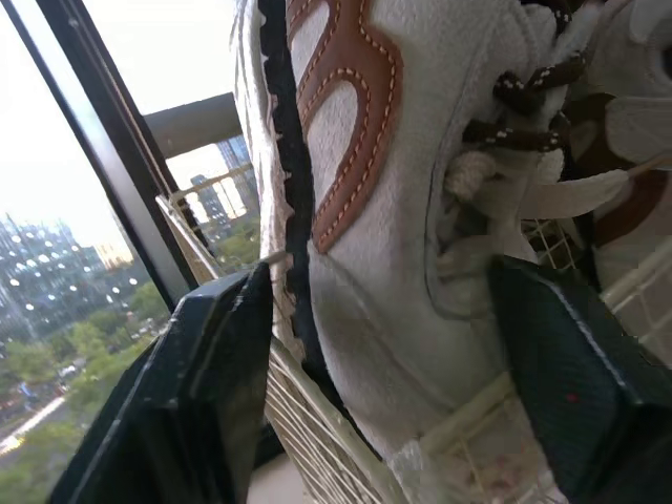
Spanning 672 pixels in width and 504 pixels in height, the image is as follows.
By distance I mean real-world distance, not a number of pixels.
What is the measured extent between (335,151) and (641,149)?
0.431 feet

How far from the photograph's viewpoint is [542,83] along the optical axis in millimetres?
88

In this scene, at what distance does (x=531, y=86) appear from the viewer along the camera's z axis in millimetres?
89

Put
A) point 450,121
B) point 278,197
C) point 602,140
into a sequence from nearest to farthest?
point 450,121
point 278,197
point 602,140

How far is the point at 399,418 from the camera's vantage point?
9.6 centimetres

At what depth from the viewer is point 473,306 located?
9.5 centimetres

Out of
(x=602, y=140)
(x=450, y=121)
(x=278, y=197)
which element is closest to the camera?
(x=450, y=121)

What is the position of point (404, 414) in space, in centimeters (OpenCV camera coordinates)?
(1.5, 3.7, 9.6)

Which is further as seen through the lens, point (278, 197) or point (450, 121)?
point (278, 197)

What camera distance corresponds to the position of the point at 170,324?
0.230ft

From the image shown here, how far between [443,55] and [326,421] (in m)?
0.09

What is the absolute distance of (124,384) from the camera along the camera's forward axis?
0.06 metres

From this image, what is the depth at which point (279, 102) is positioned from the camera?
116mm

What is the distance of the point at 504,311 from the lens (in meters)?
0.10

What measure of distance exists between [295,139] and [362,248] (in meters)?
0.04

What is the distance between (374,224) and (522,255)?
0.142 feet

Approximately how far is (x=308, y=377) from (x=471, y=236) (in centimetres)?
5.7

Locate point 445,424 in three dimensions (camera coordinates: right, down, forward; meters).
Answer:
(0.023, 0.037, 0.089)

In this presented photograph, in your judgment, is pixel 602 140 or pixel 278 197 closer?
pixel 278 197

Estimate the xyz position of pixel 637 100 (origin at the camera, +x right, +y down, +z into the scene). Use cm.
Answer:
(10.8, -5.6, 15.0)

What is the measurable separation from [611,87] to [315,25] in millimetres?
122

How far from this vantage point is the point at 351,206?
0.09 metres

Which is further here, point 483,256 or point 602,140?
point 602,140
